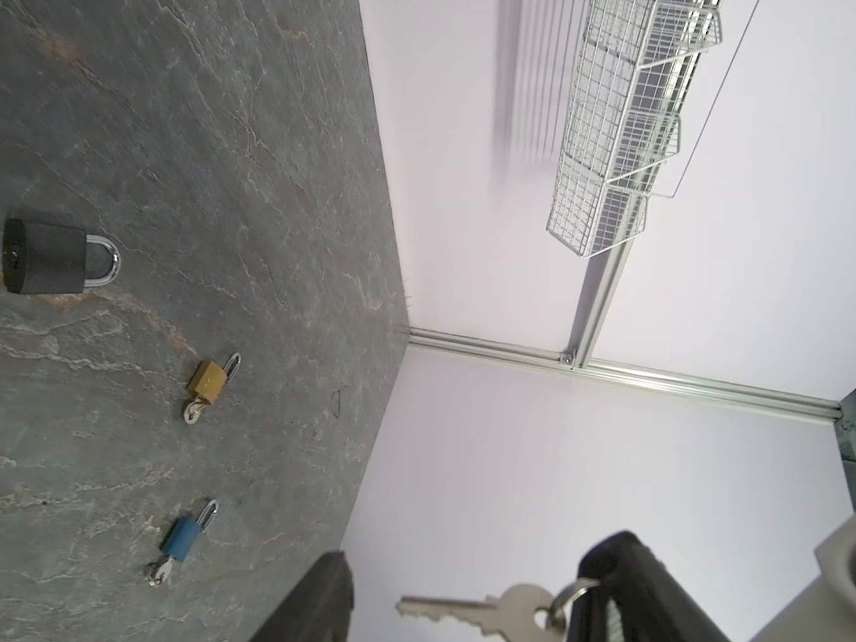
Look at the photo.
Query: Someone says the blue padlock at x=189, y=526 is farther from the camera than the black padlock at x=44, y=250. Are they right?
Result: yes
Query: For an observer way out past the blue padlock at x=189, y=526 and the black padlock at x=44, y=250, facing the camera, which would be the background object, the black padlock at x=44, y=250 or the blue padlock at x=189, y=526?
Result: the black padlock
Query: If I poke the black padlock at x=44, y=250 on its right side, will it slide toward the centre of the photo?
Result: no
